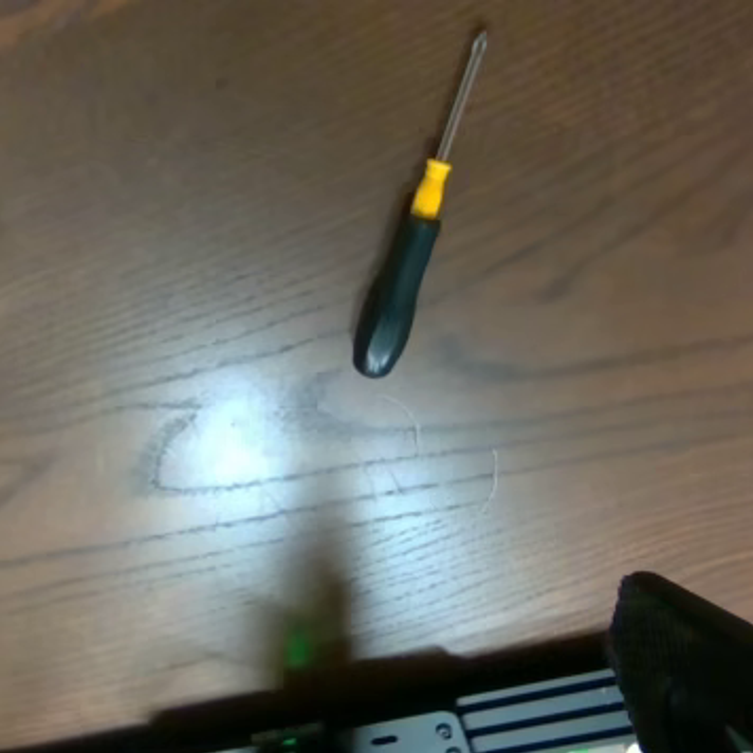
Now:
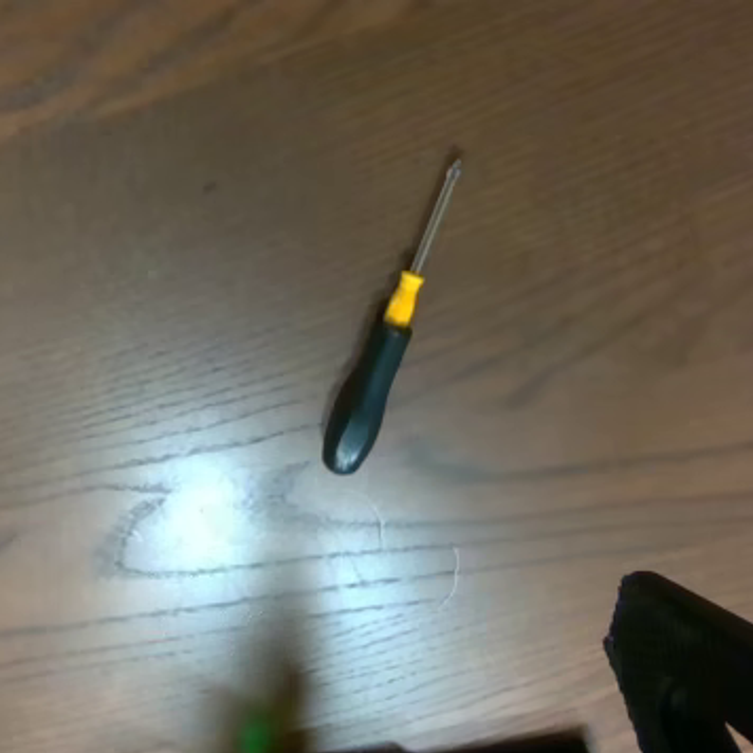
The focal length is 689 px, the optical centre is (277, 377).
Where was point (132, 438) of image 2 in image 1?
[159, 355]
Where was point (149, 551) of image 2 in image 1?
[183, 468]
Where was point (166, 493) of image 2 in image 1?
[196, 409]
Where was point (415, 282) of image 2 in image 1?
[442, 170]
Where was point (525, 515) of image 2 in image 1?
[565, 411]
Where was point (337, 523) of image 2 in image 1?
[371, 430]
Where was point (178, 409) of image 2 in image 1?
[203, 321]
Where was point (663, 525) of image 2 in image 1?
[710, 415]
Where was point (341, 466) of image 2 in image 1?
[373, 370]
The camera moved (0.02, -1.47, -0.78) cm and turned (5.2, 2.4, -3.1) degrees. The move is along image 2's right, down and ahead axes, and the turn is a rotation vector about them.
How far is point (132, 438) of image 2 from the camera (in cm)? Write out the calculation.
Match in image 1: (159, 355)
Lens distortion: small
Corrected for the turn = (159, 355) rotated by (-5.2, -2.4, 3.1) degrees = (129, 410)
Disparity in y = 410 - 438 = -28 px
Pixels from centre = 410 - 377 = 33 px
Depth = (focal length · move down - pixels from centre · move ahead) / disparity = (689 · (-1.47) - 33 · (-0.78)) / (-28) = (-1012.83 - (-25.74)) / (-28) = -987.09 / (-28) = 35.3 cm
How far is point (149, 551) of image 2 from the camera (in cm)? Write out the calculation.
Match in image 1: (183, 468)
Lens distortion: small
Corrected for the turn = (183, 468) rotated by (-5.2, -2.4, 3.1) degrees = (145, 527)
Disparity in y = 527 - 551 = -24 px
Pixels from centre = 527 - 377 = 150 px
Depth = (focal length · move down - pixels from centre · move ahead) / disparity = (689 · (-1.47) - 150 · (-0.78)) / (-24) = (-1012.83 - (-117)) / (-24) = -895.83 / (-24) = 37.3 cm
